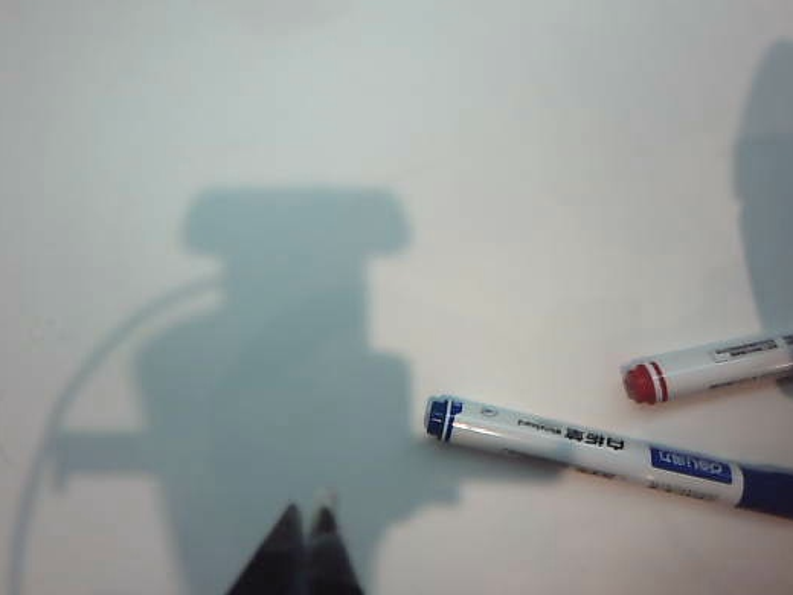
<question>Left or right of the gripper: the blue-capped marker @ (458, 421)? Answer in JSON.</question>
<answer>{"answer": "right"}</answer>
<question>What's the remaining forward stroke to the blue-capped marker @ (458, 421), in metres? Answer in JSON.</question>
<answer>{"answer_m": 0.129}</answer>
